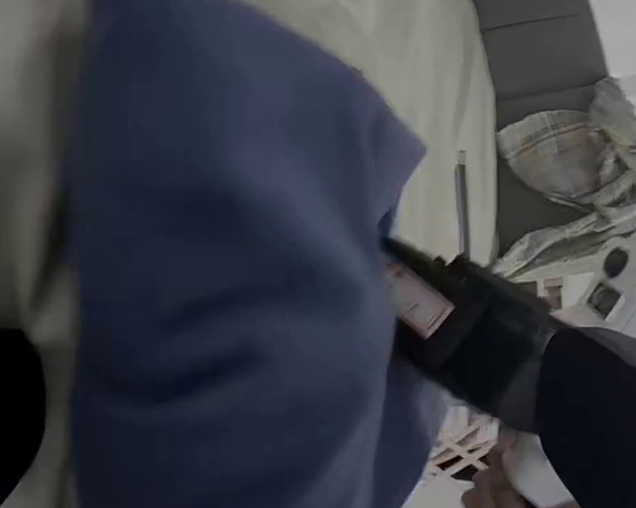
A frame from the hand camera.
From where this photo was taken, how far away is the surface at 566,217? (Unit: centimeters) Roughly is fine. 80 centimeters
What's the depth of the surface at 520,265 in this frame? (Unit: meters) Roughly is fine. 0.83 meters
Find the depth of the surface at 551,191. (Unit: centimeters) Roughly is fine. 80 centimeters
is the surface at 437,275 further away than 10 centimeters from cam yes
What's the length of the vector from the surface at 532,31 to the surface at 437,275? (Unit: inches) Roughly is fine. 34 inches
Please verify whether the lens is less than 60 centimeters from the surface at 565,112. no
